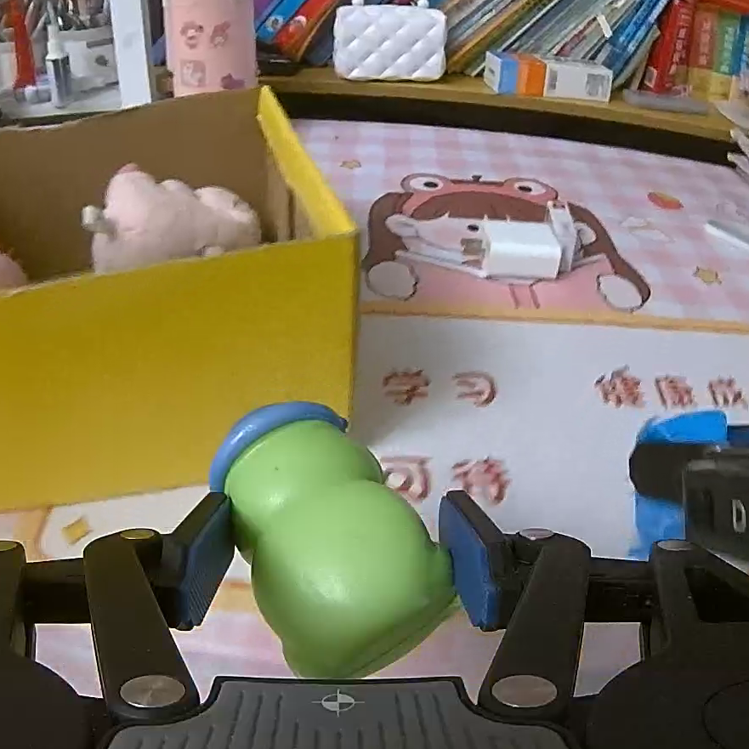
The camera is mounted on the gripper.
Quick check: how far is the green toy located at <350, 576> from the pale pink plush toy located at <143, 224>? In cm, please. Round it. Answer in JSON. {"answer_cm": 27}
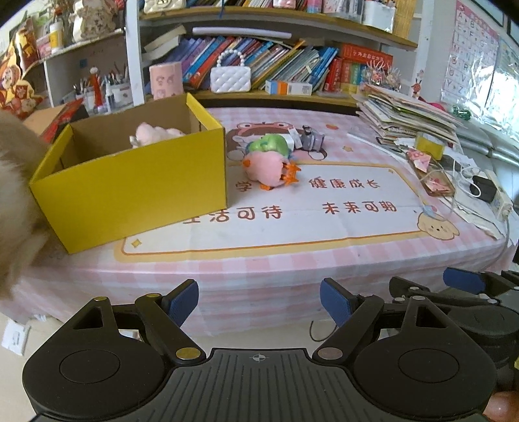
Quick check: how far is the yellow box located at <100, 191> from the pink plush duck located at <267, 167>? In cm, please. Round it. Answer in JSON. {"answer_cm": 24}
